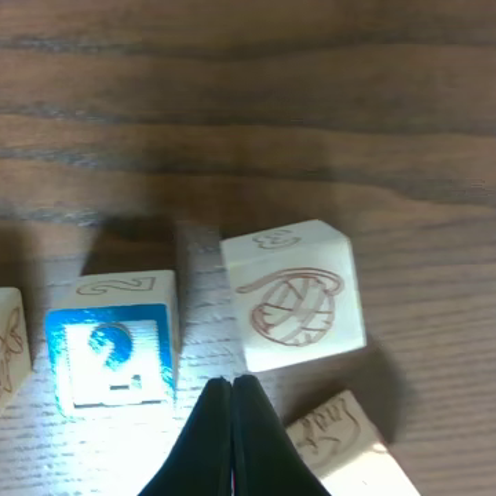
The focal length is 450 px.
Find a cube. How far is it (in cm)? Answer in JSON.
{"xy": [290, 266], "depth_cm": 10.6}
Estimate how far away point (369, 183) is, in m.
0.134
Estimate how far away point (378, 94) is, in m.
0.128
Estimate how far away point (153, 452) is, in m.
0.148
